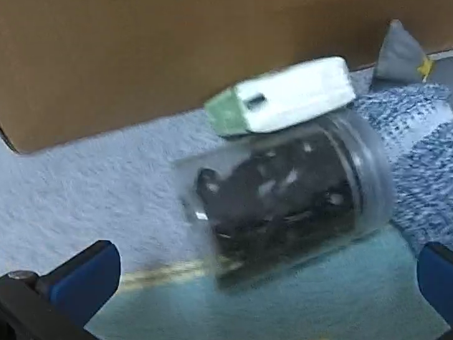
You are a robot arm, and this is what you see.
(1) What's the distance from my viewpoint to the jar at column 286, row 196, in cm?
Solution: 16 cm
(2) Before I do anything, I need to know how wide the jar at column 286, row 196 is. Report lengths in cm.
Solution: 5 cm
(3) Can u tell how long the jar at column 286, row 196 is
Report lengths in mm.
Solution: 75 mm
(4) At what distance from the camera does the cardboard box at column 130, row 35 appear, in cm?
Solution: 17 cm
